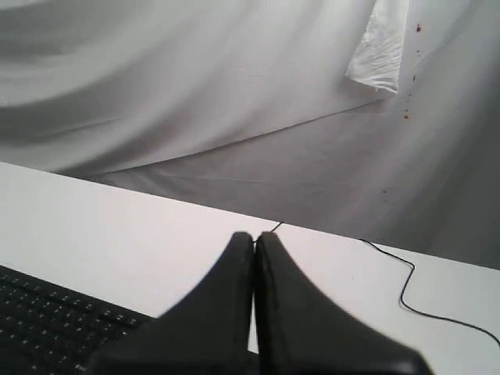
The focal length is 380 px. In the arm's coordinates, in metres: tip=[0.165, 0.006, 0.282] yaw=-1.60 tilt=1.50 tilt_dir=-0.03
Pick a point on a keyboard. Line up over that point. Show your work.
Keyboard: at (55, 326)
Going straight down, the gripper lands: below the picture
Offset right in the picture ≈ -0.214 m
Offset up in the picture ≈ 0.250 m
Picture right, in the arm's axes = (cos(yaw), sin(yaw)) = (cos(-1.60), sin(-1.60)) = (-0.029, -1.000)
Picture up, in the arm's axes = (-sin(yaw), cos(yaw)) = (1.000, -0.029)
Move = offset right * picture right + offset up * picture up = -0.214 * (-0.029, -1.000) + 0.250 * (1.000, -0.029) = (0.256, 0.207) m
Goal = tip + move = (0.165, 0.006) + (0.256, 0.207) = (0.421, 0.213) m
Length of the move = sqrt(0.256^2 + 0.207^2) = 0.329 m
Lined up before moving (within 0.02 m)? 0.329 >= 0.02, so no
